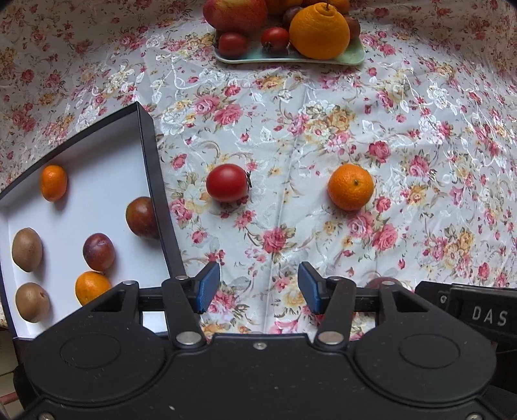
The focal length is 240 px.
the tomato at (x=226, y=181) physical width	4 cm
3D distance between the pale green plate at (x=354, y=56) and the tomato at (x=226, y=181)	22 cm
camera depth of the pale green plate at (x=354, y=56)	24 cm
